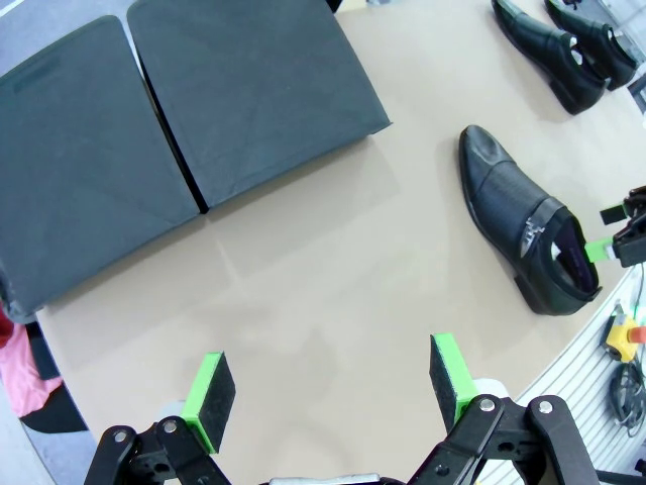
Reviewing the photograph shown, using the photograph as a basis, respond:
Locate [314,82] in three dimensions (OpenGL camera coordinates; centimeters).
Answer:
(-1.0, 17.3, -35.7)

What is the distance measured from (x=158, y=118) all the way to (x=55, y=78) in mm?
134

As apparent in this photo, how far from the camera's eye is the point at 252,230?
39.5 cm

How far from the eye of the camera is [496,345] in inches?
16.46

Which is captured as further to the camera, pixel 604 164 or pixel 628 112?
pixel 628 112

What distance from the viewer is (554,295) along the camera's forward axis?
376 millimetres

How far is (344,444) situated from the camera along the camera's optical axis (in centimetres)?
36.6

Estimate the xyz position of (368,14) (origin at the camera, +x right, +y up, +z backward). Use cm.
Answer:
(6.9, 36.3, -48.8)

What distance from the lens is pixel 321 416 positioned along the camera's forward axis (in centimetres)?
36.9

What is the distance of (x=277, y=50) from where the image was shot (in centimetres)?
34.5

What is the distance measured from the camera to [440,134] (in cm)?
46.2

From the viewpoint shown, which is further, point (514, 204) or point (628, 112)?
point (628, 112)

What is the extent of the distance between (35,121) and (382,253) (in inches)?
16.09

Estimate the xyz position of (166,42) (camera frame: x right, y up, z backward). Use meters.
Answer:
(-0.163, 0.211, -0.311)

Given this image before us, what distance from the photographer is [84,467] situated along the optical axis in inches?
40.24

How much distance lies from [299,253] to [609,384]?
0.745 meters

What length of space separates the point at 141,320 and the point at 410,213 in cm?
33.1

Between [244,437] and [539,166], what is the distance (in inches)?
21.52

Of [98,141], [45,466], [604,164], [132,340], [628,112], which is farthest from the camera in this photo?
[45,466]

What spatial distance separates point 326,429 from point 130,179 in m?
0.326

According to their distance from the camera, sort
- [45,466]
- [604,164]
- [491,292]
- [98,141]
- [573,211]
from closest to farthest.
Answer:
[98,141] → [491,292] → [573,211] → [604,164] → [45,466]

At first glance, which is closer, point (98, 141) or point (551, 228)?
point (98, 141)

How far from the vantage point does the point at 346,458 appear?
36.3 centimetres
